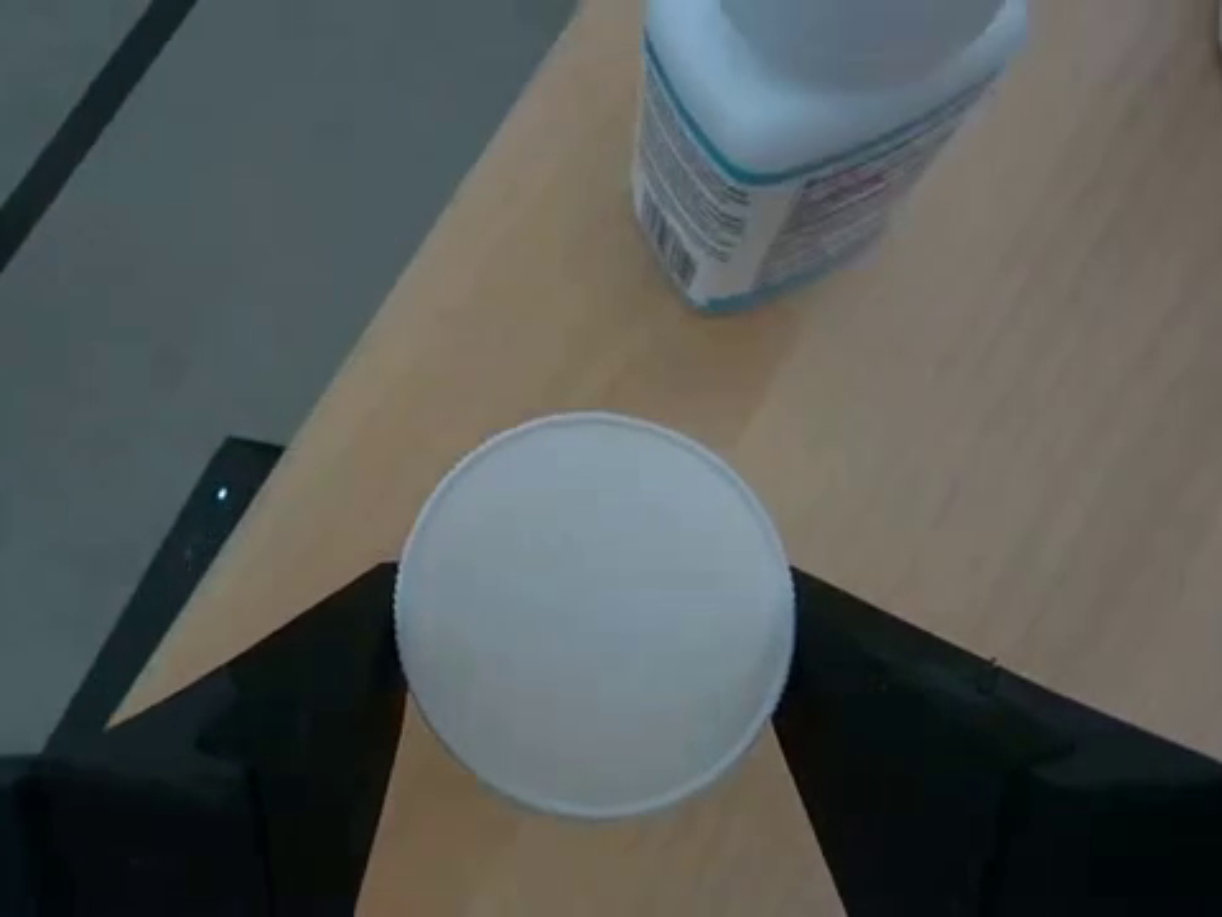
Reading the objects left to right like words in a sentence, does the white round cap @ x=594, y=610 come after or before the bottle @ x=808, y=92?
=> Before
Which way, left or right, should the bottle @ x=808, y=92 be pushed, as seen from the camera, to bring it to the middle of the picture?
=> Left
